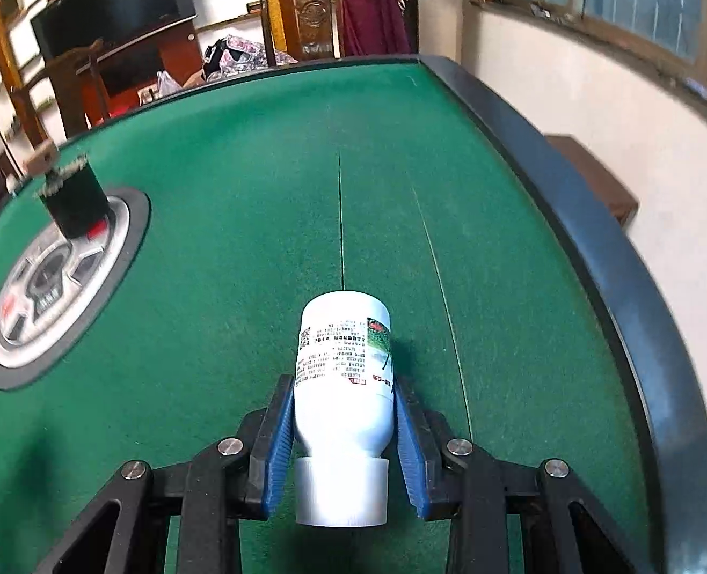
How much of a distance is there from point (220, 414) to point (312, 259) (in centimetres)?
9.5

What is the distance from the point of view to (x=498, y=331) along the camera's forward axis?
0.146 meters

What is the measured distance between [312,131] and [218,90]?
0.288 metres

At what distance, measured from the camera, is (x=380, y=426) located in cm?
9.2

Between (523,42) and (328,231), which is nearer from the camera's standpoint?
(328,231)

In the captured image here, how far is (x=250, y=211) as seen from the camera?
214 mm

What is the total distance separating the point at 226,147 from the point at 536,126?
1.298m

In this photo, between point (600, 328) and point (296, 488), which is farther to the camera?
point (600, 328)

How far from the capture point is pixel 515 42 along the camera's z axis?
3.322 feet

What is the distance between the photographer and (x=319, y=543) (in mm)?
95

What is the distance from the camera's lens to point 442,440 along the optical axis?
0.080 m

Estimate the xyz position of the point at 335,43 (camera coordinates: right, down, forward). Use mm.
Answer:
(-51, -811, 877)

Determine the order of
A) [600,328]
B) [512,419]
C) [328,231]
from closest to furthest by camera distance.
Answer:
[512,419] < [600,328] < [328,231]

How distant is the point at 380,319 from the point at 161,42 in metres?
2.330

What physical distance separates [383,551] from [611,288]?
177mm

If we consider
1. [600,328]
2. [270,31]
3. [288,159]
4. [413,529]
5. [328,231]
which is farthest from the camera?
[270,31]

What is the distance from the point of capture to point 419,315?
6.10 inches

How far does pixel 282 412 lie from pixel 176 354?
0.297 ft

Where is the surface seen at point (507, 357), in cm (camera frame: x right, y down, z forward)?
(7.1, 3.2, 13.8)

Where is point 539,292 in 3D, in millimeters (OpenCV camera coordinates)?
(100, 2, 158)

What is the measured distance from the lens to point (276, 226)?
202 mm

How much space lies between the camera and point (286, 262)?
0.182 metres

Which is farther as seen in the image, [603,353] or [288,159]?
[288,159]
